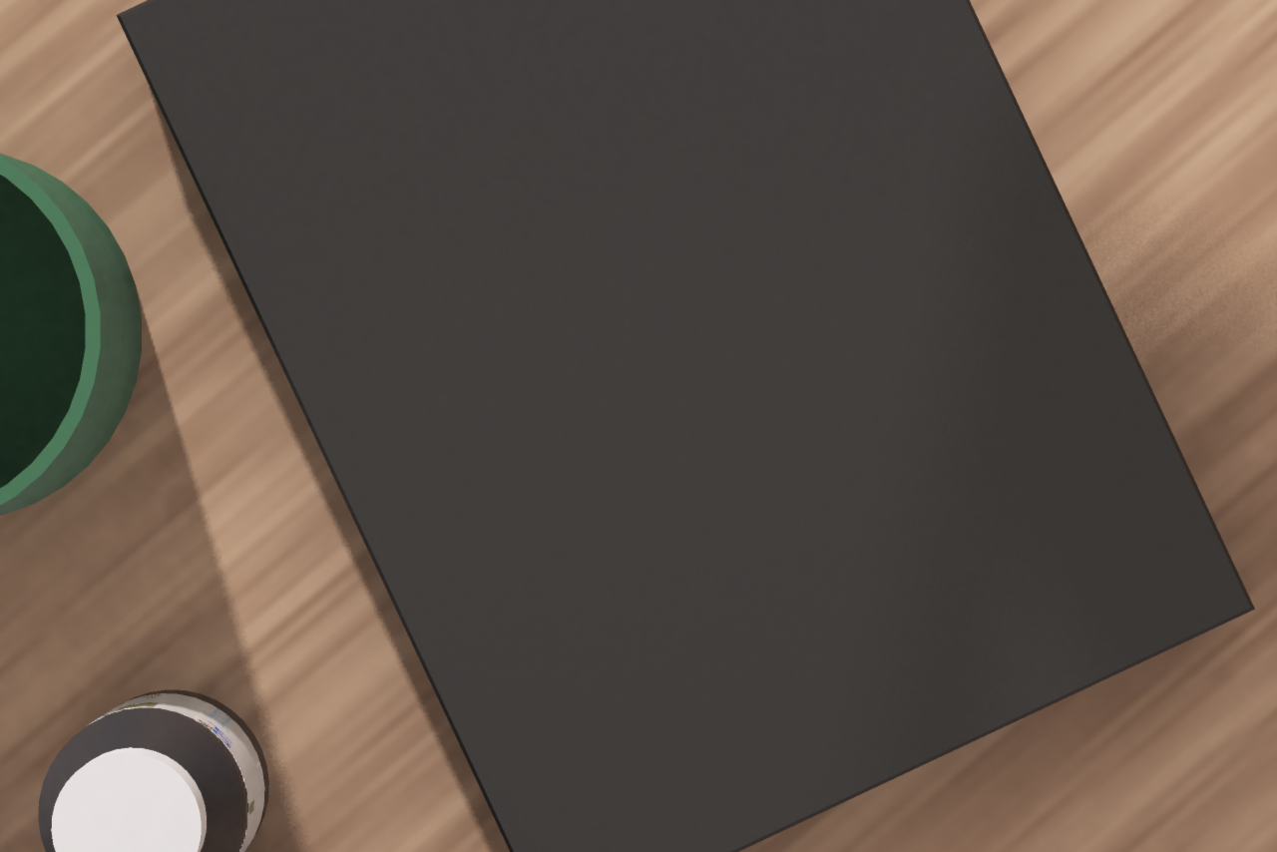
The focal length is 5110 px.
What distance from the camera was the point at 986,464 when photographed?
109.2 centimetres

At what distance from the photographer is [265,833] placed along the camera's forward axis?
112.4 cm

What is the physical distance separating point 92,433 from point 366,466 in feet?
0.196

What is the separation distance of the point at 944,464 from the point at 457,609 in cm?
10.9

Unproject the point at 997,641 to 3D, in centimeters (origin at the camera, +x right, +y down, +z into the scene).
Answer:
(7.7, 4.6, 109.3)

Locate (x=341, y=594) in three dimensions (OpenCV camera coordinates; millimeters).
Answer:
(-65, 37, 1123)

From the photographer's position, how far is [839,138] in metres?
1.092

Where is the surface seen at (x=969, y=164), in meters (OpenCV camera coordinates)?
(0.071, -0.056, 1.092)

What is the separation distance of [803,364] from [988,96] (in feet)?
0.228

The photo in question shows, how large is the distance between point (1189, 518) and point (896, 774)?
83 mm

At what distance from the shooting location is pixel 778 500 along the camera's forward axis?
109.2 centimetres

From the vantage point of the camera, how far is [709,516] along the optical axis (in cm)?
109.2

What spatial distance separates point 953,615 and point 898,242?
80 mm

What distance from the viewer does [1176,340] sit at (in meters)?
1.123

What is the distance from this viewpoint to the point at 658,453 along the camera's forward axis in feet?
3.584

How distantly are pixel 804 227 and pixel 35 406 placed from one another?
0.571 feet

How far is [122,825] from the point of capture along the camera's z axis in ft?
3.354

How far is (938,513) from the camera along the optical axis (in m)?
1.092
